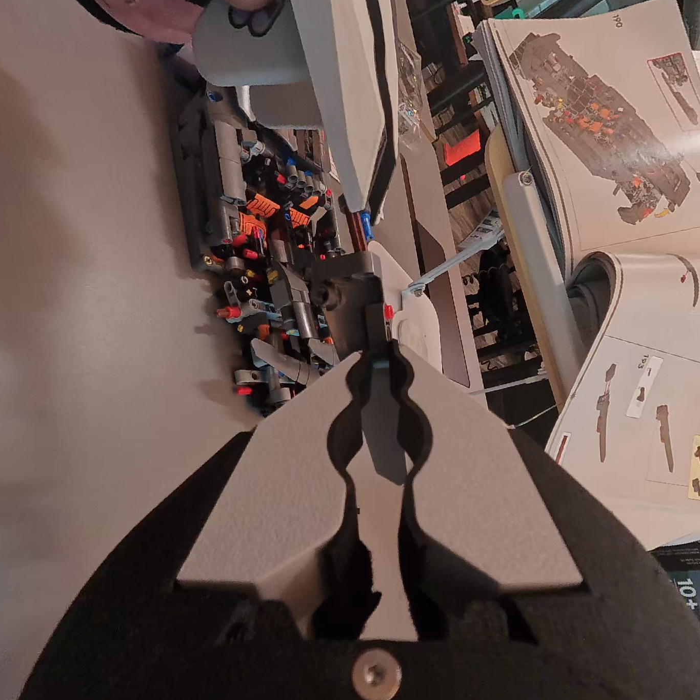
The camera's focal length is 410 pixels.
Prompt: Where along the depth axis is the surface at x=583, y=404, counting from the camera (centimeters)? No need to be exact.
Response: 31 cm

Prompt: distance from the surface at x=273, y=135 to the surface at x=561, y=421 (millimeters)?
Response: 294 mm

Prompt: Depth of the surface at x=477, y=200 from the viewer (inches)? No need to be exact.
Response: 152 in

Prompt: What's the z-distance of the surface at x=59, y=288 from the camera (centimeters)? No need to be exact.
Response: 21 cm

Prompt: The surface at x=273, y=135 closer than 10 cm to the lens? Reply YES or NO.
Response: NO

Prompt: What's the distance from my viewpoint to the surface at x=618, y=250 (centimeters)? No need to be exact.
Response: 35 cm

